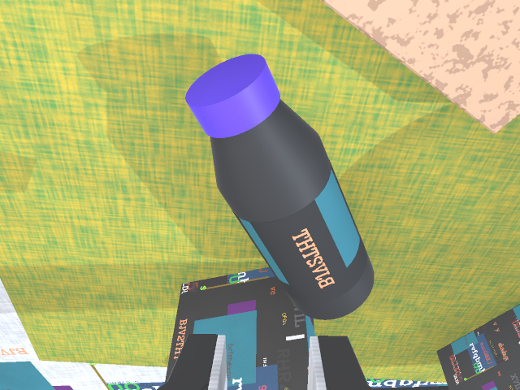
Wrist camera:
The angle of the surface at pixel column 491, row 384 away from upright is 0 deg.
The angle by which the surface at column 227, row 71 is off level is 90 deg.
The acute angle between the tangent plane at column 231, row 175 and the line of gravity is 53 deg.
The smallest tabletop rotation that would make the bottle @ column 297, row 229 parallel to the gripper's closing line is 67 deg.
